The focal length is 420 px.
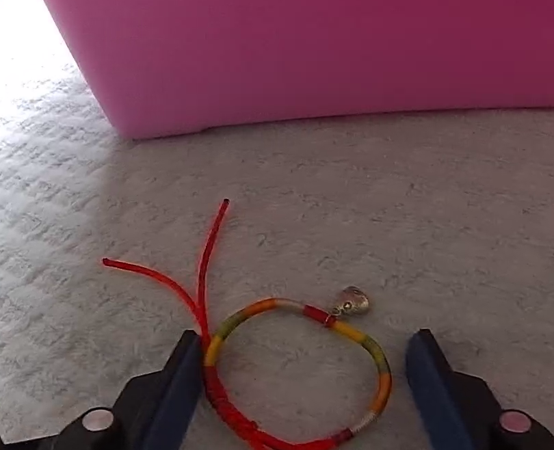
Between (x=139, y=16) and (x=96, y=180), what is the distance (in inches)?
2.83

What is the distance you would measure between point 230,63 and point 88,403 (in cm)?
12.3

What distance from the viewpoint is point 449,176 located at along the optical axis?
0.465ft

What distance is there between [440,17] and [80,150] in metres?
0.163

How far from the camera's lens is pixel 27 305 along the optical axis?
0.430 ft

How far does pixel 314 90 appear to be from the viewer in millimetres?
156

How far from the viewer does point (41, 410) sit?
10.6cm

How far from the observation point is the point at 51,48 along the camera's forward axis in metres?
0.271

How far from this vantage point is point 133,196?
0.157 m

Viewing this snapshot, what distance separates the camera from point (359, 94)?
0.157 m

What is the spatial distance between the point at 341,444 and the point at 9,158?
0.206 metres

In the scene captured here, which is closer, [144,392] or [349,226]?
[144,392]

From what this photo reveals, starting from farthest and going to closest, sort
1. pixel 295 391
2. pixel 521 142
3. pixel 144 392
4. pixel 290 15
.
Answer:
pixel 521 142 → pixel 290 15 → pixel 295 391 → pixel 144 392

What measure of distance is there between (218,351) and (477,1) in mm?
141

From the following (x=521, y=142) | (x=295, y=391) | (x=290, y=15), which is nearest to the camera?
(x=295, y=391)

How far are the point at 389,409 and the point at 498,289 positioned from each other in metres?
0.049

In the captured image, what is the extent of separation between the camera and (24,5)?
1.291 ft

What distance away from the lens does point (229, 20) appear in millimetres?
128

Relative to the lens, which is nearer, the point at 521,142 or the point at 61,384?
the point at 61,384

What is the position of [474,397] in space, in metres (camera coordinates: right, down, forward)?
(0.040, 0.036, 0.074)

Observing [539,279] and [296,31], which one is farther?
[296,31]

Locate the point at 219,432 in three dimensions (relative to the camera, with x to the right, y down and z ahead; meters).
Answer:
(-0.016, 0.054, 0.099)

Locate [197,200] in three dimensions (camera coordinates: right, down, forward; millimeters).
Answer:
(-29, -9, 151)
